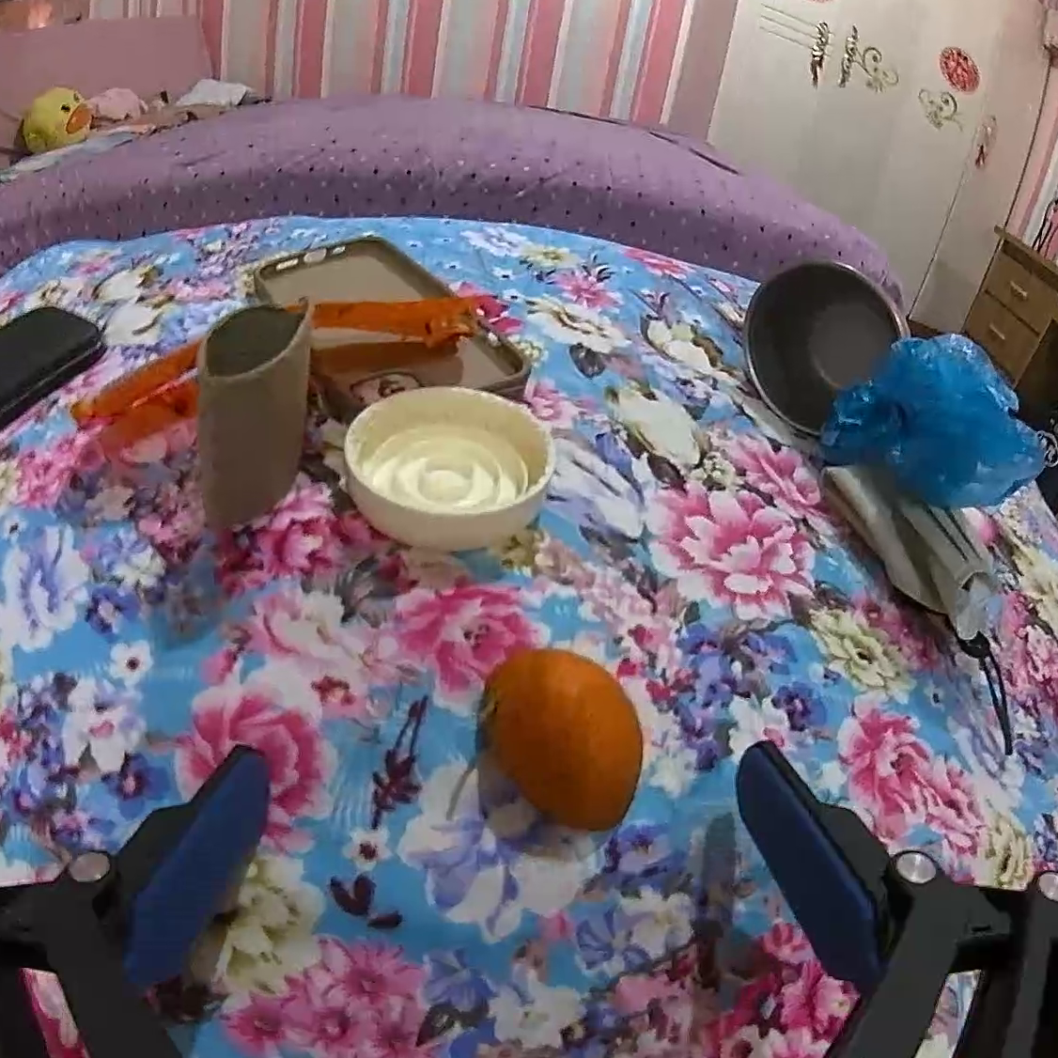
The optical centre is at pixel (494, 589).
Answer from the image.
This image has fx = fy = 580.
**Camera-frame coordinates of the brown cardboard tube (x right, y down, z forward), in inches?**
(-2.4, -1.6, 5.1)

